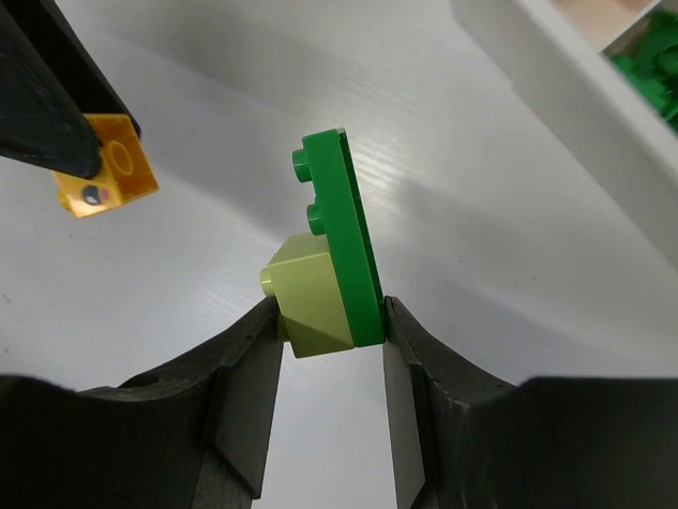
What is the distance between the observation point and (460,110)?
225mm

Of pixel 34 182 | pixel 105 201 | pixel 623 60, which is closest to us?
pixel 105 201

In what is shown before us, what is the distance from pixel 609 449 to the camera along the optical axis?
0.03 meters

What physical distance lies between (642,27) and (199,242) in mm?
260

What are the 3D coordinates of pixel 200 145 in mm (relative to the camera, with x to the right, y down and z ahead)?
(-87, -69, 267)

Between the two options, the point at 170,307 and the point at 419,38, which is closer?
the point at 419,38

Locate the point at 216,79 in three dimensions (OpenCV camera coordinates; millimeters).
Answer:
(-76, -108, 260)

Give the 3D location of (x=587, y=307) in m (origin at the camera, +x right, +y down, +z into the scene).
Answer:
(0.131, 0.028, 0.217)

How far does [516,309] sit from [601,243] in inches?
2.14

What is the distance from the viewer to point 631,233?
20.9 centimetres

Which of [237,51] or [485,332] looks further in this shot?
[237,51]

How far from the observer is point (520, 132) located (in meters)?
0.22

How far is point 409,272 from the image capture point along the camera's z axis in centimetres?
24.0

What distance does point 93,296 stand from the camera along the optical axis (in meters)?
0.30

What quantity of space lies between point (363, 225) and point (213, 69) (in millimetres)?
197

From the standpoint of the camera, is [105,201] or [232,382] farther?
[105,201]

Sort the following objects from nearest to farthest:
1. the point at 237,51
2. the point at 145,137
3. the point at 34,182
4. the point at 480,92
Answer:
the point at 480,92, the point at 237,51, the point at 145,137, the point at 34,182

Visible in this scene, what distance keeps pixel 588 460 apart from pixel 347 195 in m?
0.09

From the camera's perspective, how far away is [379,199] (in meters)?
0.24

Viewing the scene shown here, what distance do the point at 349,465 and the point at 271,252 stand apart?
5.54 inches

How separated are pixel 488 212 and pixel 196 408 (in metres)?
0.20

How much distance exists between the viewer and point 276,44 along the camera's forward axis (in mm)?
248

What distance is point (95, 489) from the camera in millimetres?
45
